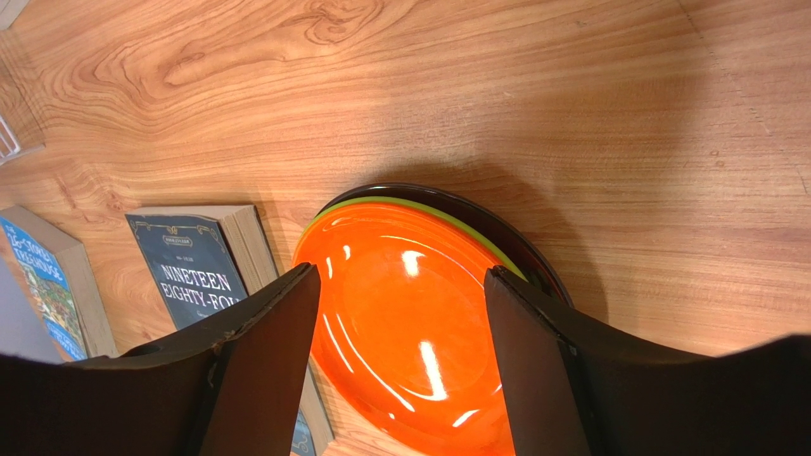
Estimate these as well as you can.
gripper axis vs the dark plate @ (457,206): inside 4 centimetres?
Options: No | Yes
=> Yes
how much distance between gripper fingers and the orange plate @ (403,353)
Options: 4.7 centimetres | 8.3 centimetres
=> 8.3 centimetres
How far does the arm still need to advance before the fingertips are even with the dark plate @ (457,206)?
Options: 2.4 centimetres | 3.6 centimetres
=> 3.6 centimetres
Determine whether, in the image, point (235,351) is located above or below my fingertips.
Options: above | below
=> below
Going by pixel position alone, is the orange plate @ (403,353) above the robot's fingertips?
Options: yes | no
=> no
